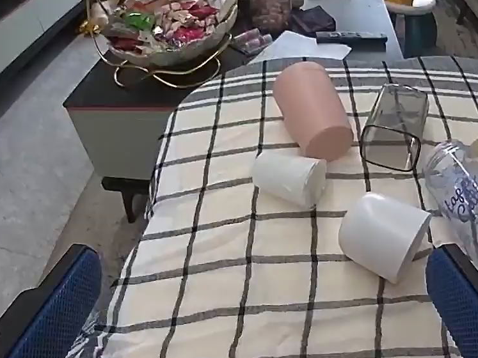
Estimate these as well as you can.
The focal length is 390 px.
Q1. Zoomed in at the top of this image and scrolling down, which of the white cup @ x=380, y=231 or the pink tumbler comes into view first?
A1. the pink tumbler

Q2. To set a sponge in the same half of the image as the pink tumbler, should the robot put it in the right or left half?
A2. right

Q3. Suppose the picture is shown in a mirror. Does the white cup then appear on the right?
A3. no

